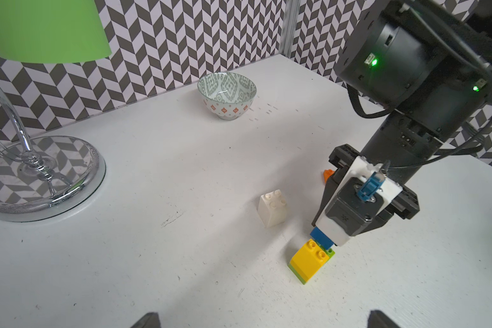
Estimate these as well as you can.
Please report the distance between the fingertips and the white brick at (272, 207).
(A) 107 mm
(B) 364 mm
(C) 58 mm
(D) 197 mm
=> D
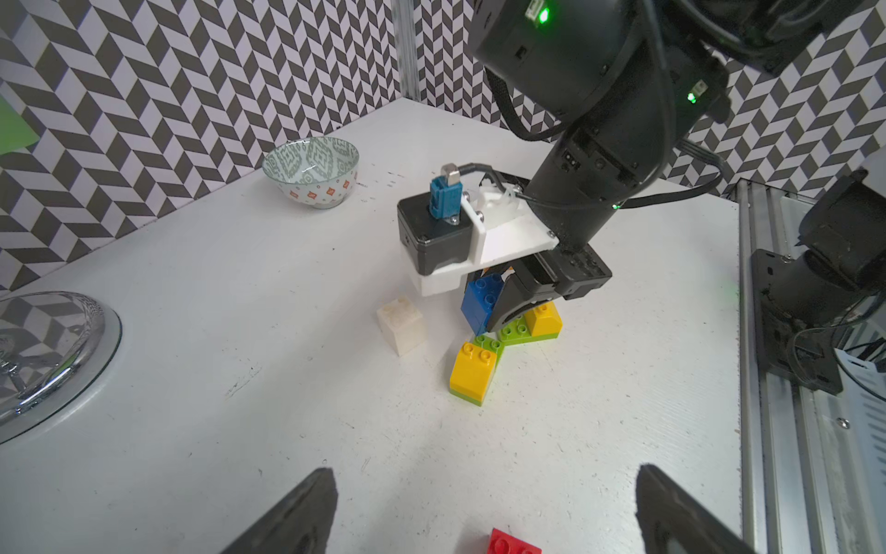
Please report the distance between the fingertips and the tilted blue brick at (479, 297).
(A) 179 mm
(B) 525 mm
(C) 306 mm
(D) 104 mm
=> A
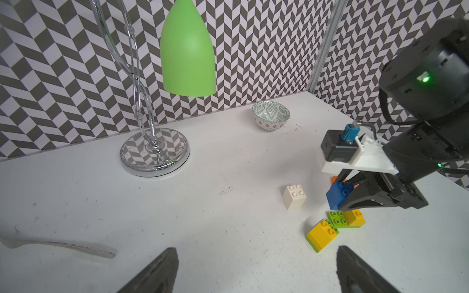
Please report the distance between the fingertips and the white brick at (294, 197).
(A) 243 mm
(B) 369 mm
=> A
